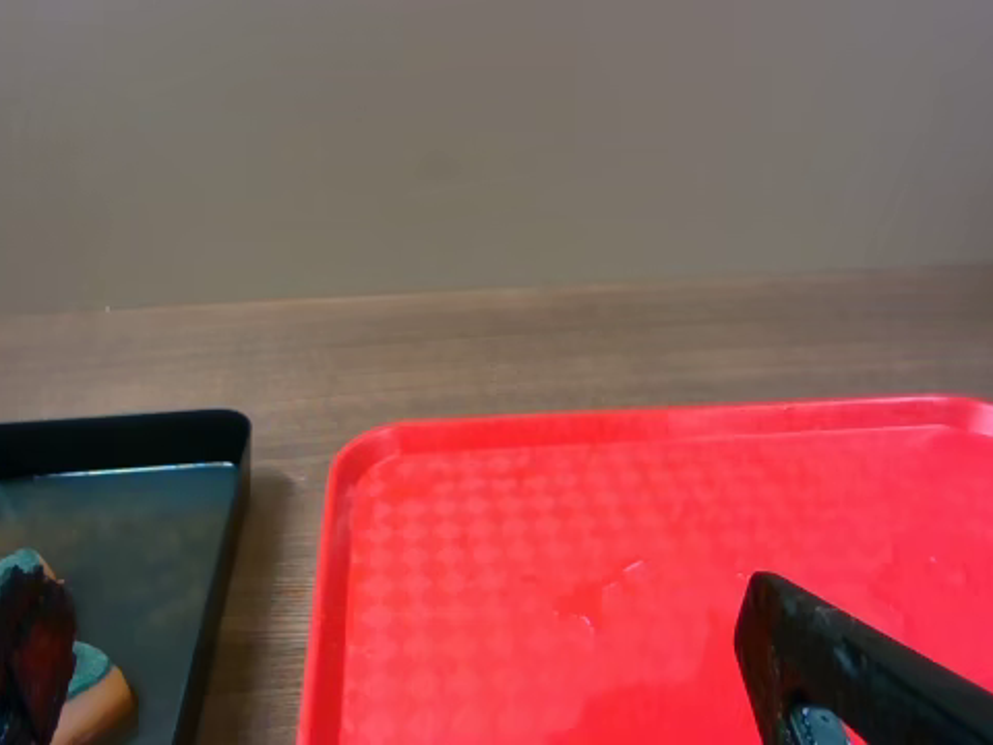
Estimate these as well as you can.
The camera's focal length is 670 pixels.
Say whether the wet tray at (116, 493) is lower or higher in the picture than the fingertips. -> The wet tray at (116, 493) is higher in the picture.
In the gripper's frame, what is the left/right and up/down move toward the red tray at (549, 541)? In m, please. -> Shift 0.073 m right and 0.148 m down.
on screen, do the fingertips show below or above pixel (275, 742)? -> In the photo, the fingertips are above pixel (275, 742).
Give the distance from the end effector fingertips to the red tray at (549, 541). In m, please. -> It's 0.254 m.
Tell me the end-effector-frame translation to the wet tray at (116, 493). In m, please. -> Go 0.162 m left, 0.155 m down and 0.241 m forward.
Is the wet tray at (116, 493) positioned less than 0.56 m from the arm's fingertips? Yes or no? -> yes
